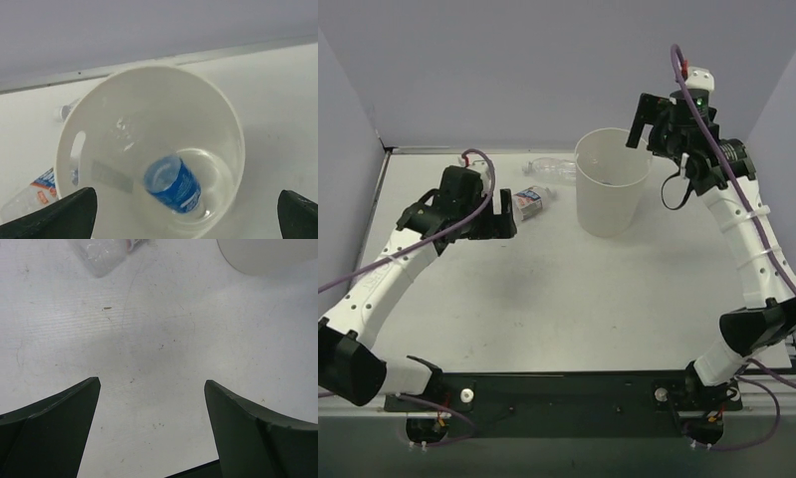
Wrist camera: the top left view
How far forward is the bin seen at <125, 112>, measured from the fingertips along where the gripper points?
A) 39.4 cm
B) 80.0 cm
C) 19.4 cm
C)
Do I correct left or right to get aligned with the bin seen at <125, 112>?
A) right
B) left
B)
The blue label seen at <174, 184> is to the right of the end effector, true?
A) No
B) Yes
A)
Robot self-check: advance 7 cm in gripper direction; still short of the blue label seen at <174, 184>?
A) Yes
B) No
A)
